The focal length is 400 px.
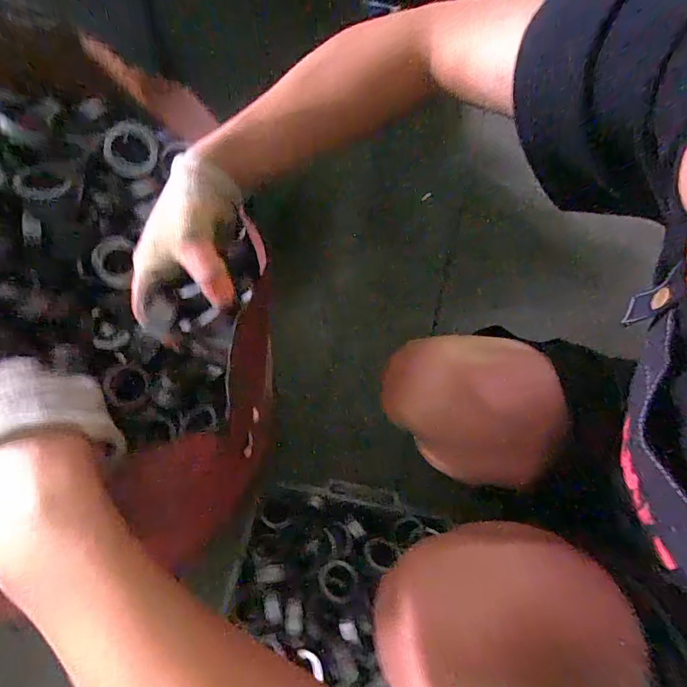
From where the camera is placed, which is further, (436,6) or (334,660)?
(334,660)

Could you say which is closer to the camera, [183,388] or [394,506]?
[183,388]

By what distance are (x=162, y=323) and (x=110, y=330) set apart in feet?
0.767

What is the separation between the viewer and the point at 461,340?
0.428 meters

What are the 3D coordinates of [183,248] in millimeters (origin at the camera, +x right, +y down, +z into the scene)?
(-117, -70, 293)

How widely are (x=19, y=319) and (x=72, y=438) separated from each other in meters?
0.311

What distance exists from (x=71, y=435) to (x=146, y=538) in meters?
0.385

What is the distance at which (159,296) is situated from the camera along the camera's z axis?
311 millimetres

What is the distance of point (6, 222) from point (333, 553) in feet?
1.842

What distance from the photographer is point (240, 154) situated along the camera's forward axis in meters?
0.351

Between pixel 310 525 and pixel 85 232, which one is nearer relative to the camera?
pixel 85 232

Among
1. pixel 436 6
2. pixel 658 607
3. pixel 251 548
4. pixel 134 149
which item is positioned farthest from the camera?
pixel 251 548

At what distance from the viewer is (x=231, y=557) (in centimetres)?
53.6

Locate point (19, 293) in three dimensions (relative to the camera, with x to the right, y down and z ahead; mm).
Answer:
(-351, -54, 433)

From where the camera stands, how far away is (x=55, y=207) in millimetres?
451

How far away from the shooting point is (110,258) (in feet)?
1.592

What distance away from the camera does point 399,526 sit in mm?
589

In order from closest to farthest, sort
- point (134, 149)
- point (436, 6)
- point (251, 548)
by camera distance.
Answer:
point (436, 6) < point (134, 149) < point (251, 548)

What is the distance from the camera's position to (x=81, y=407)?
0.224 meters

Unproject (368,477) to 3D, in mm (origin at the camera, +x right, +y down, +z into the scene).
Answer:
(39, 207, 617)

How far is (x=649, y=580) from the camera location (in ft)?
0.929

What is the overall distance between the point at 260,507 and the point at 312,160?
460mm

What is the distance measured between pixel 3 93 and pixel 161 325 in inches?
15.78
